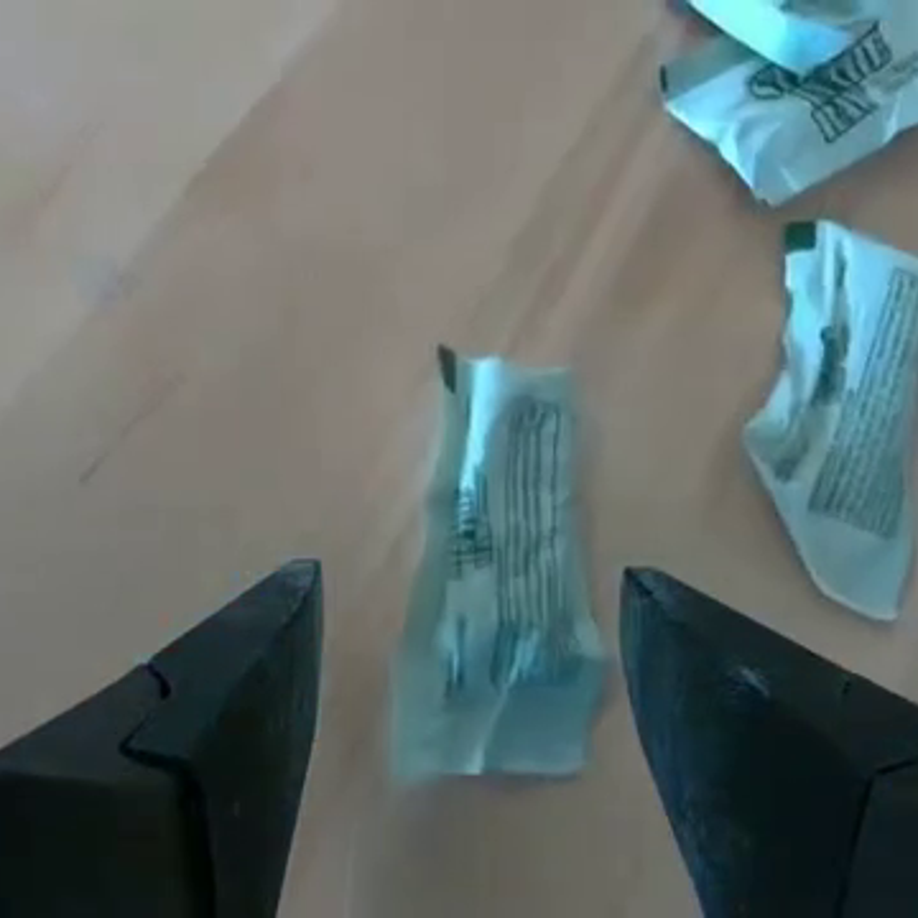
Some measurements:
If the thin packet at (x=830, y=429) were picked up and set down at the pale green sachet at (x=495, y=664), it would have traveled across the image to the left.
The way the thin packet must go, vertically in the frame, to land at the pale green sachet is down.
